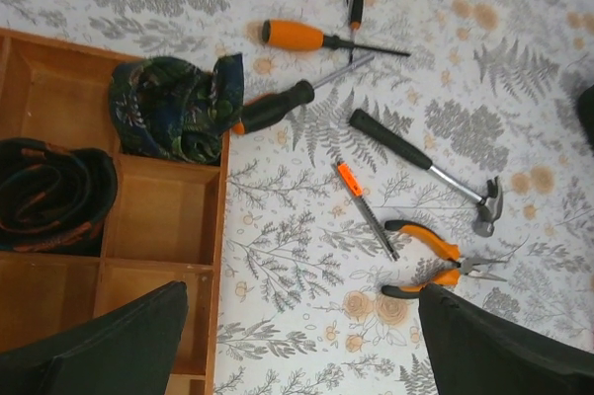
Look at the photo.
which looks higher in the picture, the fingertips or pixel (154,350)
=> The fingertips
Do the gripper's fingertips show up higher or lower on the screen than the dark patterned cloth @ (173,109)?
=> Lower
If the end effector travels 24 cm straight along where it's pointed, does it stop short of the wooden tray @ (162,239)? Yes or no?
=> No
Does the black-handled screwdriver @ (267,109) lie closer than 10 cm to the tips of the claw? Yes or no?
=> No
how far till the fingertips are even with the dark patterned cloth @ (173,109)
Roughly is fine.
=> Approximately 19 cm
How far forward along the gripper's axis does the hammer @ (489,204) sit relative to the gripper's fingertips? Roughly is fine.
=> Approximately 24 cm
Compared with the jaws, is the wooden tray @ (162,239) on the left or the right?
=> Left
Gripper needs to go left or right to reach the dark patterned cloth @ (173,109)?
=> Left
